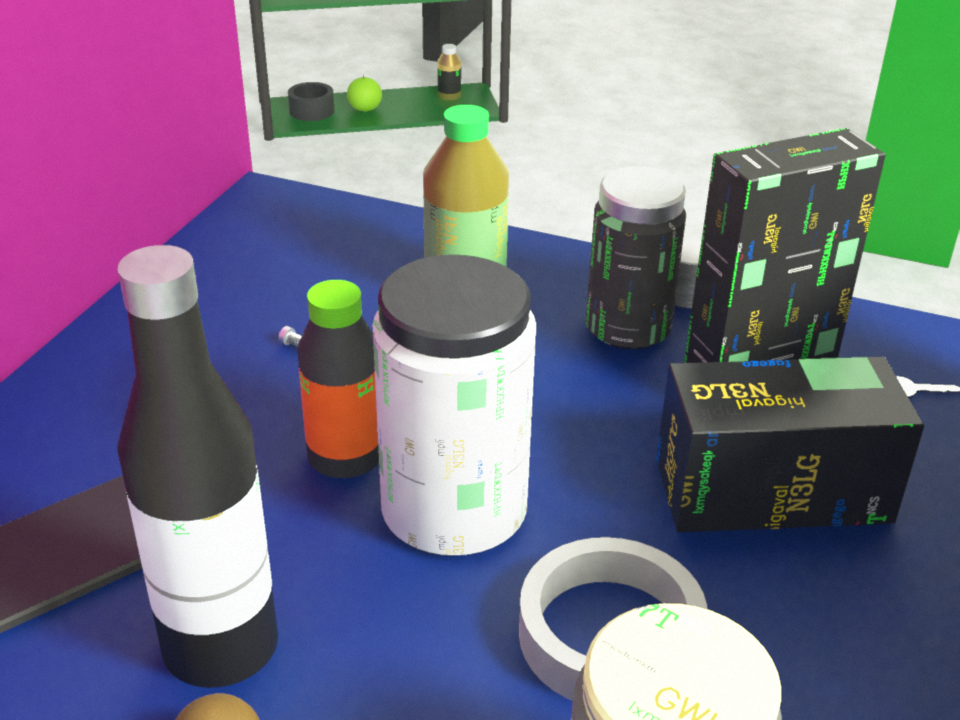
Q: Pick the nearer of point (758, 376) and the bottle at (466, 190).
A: point (758, 376)
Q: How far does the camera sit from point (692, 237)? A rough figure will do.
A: 230 centimetres
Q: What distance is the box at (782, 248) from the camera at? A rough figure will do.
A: 72 centimetres
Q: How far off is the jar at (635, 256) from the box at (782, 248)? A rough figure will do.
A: 11 centimetres
